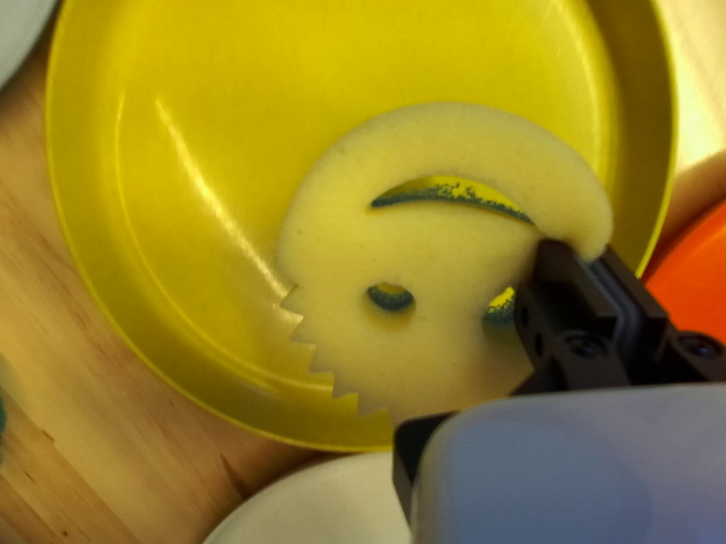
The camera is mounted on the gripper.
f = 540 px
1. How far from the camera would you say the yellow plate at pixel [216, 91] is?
The camera is 22.8 cm from the yellow plate at pixel [216, 91].
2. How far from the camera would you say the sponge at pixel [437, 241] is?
The camera is 14.8 cm from the sponge at pixel [437, 241].
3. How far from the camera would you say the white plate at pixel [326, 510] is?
The camera is 27.9 cm from the white plate at pixel [326, 510].
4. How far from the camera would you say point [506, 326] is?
The camera is 16.2 cm from point [506, 326].
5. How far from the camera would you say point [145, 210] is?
The camera is 23.9 cm from point [145, 210].
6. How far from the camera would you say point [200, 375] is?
The camera is 24.6 cm from point [200, 375].
